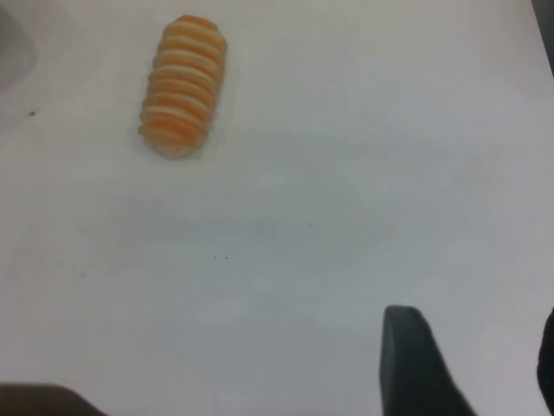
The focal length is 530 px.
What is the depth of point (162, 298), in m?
0.43
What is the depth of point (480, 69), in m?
0.54
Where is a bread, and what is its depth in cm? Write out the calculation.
Pixel: (189, 62)
Endpoints: (150, 78), (216, 95)
Size in the image = √((216 − 150)² + (95 − 78)²) = 68 px
Actual size ≈ 6.0 cm
Depth = focal length × actual size / size in the image = 530 × 6.0 / 68 = 46.8 cm
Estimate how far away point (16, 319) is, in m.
0.41
